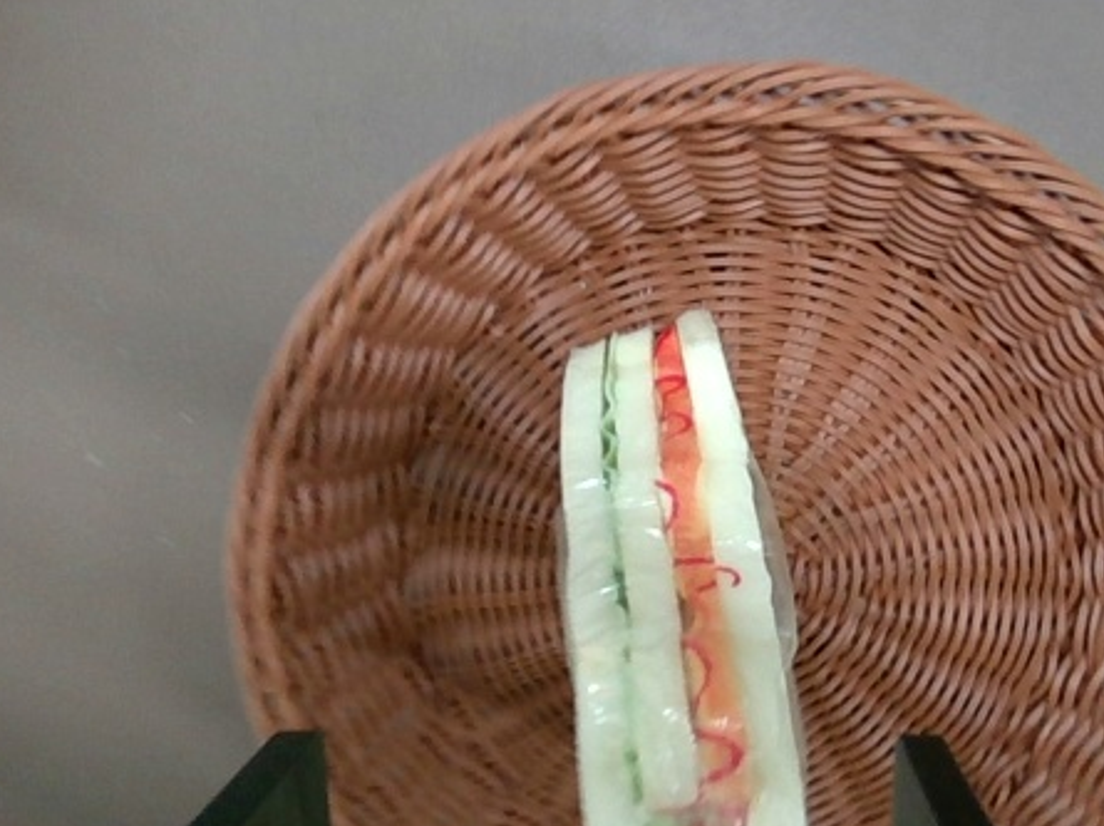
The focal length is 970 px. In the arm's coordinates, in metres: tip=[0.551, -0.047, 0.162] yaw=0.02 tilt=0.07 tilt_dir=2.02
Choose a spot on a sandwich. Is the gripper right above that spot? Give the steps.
Sandwich: pixel (671, 626)
Going straight down, the gripper lands at: (640, 650)
Offset right in the image ≈ 0.007 m
Offset up in the image ≈ 0.005 m
Image right, in the arm's axes = (cos(yaw), sin(yaw)) = (cos(0.02), sin(0.02)) = (1.000, 0.020)
Image up, in the arm's axes = (-sin(yaw), cos(yaw)) = (-0.020, 1.000)
Move = offset right × image right + offset up × image up = 0.007 × (1.000, 0.020) + 0.005 × (-0.020, 1.000) = (0.007, 0.005) m
New position = tip + move = (0.551, -0.047) + (0.007, 0.005) = (0.558, -0.042) m
Length of the move = √(0.007² + 0.005²) = 0.009 m
Lined up (within 0.02 m)? 0.009 < 0.02, so yes
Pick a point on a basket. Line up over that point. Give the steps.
Basket: pixel (1058, 479)
Going straight down, the gripper lands at: (640, 650)
Offset right in the image ≈ 0.127 m
Offset up in the image ≈ 0.024 m
Image right, in the arm's axes = (cos(yaw), sin(yaw)) = (cos(0.02), sin(0.02)) = (1.000, 0.020)
Image up, in the arm's axes = (-sin(yaw), cos(yaw)) = (-0.020, 1.000)
Move = offset right × image right + offset up × image up = 0.127 × (1.000, 0.020) + 0.024 × (-0.020, 1.000) = (0.127, 0.027) m
New position = tip + move = (0.551, -0.047) + (0.127, 0.027) = (0.678, -0.020) m
Length of the move = √(0.127² + 0.027²) = 0.130 m
Already lined up (within 0.02 m)? 0.130 ≥ 0.02, so no
